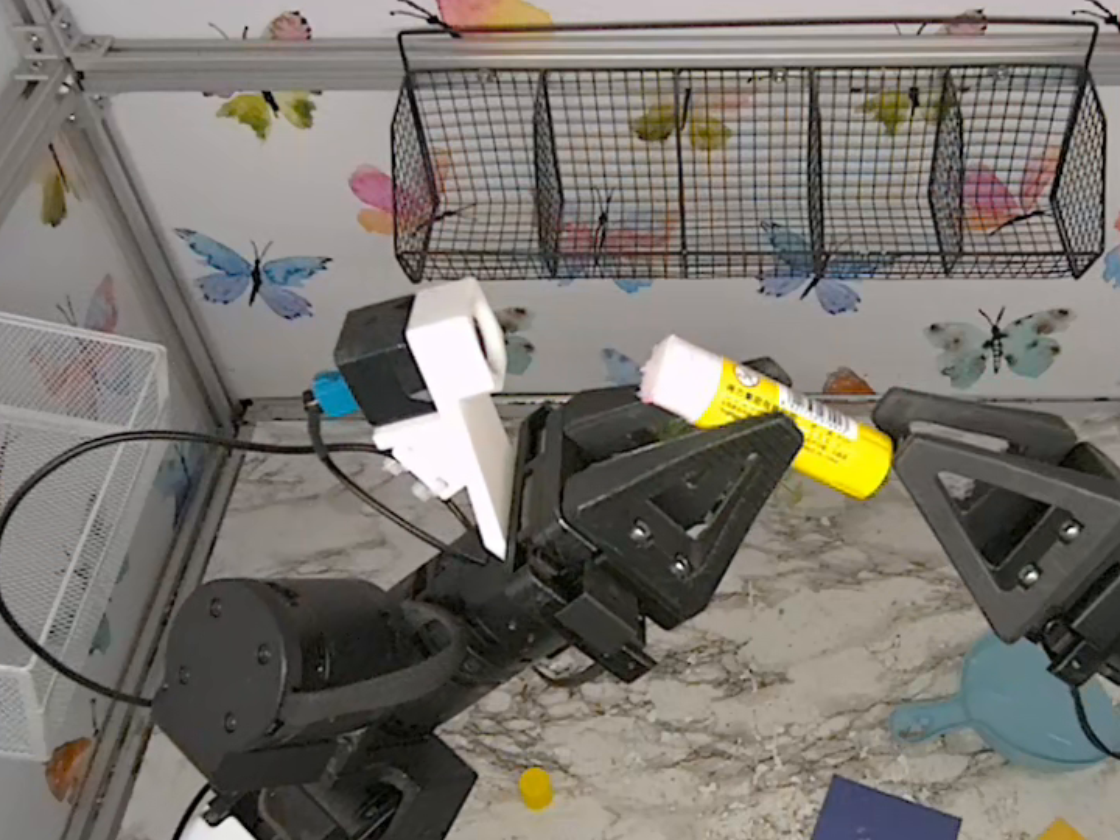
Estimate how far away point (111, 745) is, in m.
1.04
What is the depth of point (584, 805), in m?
0.96
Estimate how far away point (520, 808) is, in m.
0.95
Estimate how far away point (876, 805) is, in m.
0.96
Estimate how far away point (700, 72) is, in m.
0.95
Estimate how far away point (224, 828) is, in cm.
45.3
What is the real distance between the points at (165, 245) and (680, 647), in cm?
61.7
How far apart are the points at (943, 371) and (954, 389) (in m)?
0.03
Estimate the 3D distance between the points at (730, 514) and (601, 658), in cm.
6.7
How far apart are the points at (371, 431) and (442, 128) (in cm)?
67.7
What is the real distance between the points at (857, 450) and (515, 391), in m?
0.91
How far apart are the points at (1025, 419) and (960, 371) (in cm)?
81.3
